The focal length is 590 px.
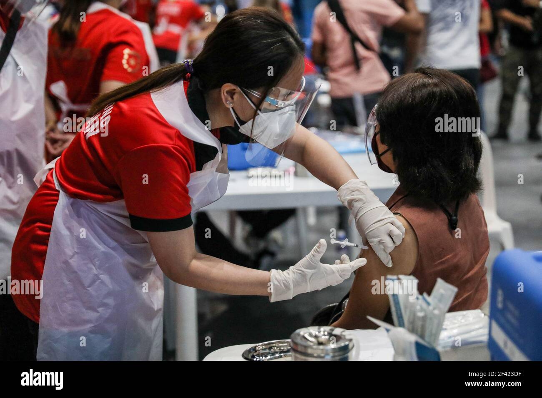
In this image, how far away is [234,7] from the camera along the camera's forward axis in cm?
493

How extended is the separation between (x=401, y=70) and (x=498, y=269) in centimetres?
369

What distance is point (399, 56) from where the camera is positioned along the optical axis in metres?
4.46

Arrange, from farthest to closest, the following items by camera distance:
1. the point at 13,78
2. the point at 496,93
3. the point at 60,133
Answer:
the point at 496,93 → the point at 60,133 → the point at 13,78

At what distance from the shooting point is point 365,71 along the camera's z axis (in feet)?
11.6

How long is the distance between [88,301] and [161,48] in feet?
10.9

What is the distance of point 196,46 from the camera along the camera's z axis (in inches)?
174

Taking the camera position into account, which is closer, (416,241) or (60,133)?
(416,241)

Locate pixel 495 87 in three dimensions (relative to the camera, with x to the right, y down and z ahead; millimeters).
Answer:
(3631, -1804, 9516)

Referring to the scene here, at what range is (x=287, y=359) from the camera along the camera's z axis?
1.04m

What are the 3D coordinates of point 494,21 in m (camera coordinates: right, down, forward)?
(1.99, -1.59, 5.25)

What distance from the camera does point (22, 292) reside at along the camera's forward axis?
1.36 meters

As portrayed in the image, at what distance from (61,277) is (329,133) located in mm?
1932

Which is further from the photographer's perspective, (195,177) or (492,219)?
(492,219)

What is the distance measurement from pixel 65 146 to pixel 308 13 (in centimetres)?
424

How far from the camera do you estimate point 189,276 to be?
1.17m

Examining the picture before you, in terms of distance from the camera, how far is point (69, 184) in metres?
1.31

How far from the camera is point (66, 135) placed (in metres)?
2.29

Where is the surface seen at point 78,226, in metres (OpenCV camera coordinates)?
(-0.42, 0.06, 1.30)

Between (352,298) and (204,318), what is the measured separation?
1.79 metres

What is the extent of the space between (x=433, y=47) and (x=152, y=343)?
9.15ft

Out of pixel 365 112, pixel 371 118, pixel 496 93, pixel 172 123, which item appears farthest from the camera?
pixel 496 93

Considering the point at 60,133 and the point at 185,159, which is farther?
the point at 60,133
